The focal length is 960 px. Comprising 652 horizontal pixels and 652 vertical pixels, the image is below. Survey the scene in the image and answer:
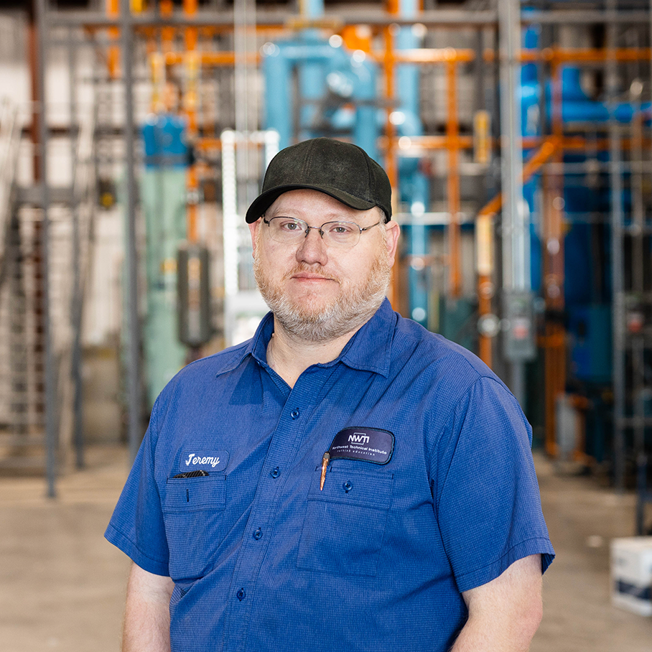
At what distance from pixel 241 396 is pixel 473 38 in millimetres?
11828

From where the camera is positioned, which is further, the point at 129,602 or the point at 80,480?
the point at 80,480

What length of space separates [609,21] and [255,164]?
3522 millimetres

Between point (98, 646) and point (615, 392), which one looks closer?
point (98, 646)

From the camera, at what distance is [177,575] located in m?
1.70

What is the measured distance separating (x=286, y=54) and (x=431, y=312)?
403 cm

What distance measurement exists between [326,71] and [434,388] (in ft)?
24.5

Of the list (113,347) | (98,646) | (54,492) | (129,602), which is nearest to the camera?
(129,602)

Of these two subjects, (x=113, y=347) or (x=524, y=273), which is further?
(x=113, y=347)

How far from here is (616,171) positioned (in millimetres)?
8734

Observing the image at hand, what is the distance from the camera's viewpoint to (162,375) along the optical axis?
1006 centimetres

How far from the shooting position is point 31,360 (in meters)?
11.8

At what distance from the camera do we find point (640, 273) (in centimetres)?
986

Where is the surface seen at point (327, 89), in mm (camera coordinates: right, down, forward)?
(7, -2076, 8578)

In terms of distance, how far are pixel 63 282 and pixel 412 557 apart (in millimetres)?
13558

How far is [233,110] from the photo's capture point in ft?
40.7

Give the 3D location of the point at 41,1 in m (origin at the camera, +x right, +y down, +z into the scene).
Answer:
(-2.60, -2.96, 8.88)

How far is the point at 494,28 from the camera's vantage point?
928 cm

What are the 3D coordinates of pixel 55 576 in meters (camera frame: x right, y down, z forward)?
(-1.79, 1.66, 6.28)

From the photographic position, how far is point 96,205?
1239cm

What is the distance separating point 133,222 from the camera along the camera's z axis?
8.38 metres

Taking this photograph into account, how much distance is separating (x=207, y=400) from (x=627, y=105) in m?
10.3

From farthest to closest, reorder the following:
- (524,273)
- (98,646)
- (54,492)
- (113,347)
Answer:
(113,347), (524,273), (54,492), (98,646)
